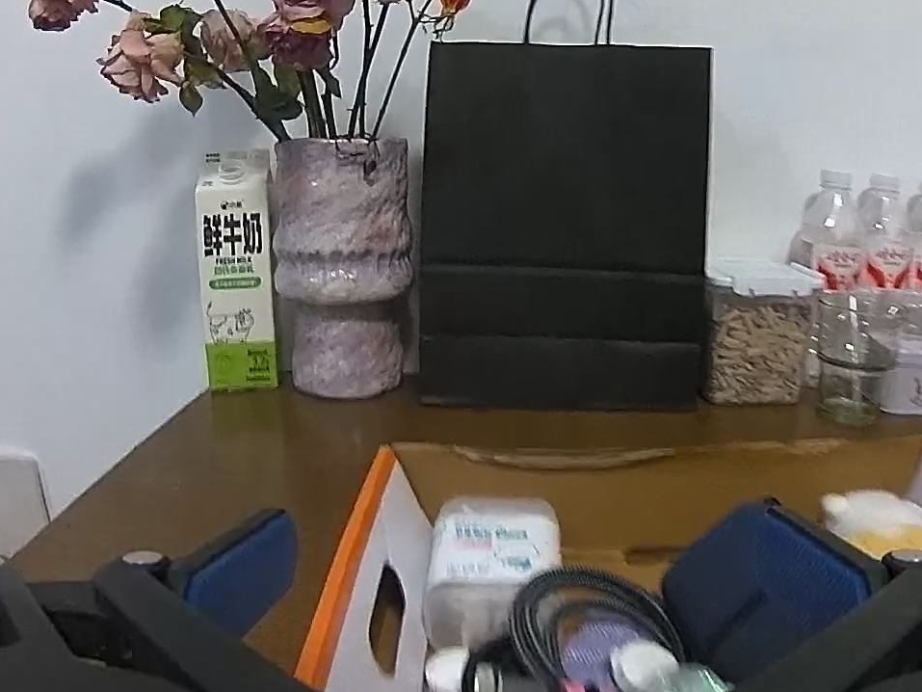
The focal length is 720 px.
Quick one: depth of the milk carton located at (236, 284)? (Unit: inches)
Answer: 25.5 in
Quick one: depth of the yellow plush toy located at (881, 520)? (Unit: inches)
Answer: 13.2 in
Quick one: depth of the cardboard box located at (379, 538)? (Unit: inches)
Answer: 12.1 in
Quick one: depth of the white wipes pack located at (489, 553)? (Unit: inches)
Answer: 12.8 in
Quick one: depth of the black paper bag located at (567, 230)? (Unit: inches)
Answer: 24.4 in
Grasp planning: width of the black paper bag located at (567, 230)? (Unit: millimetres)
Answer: 250 mm
